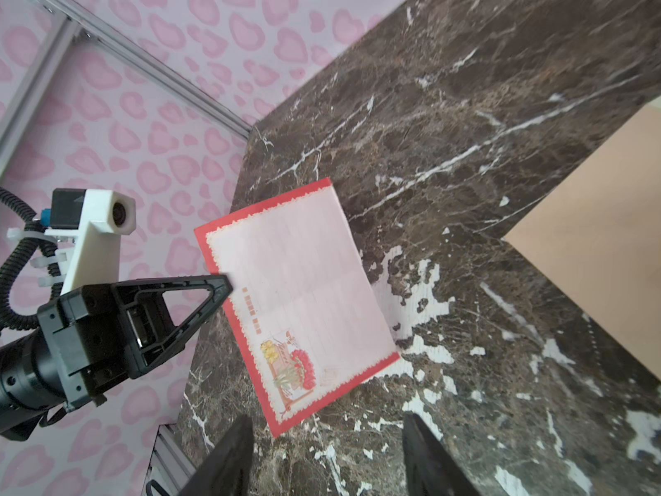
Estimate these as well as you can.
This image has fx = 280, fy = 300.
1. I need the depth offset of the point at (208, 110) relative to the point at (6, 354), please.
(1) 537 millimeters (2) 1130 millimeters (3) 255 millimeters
(1) 537 millimeters
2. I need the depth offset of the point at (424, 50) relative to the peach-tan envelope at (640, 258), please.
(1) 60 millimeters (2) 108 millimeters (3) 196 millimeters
(3) 196 millimeters
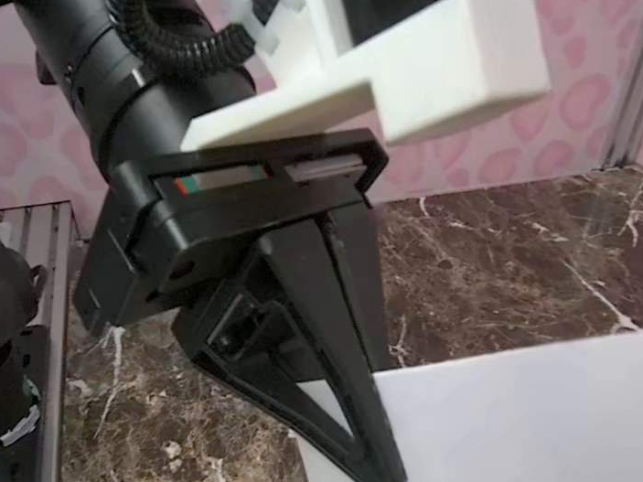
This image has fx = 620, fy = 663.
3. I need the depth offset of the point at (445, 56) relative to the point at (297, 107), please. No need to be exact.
-24 millimeters
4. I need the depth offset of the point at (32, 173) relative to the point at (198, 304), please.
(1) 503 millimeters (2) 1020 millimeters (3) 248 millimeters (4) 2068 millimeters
(1) 503 millimeters
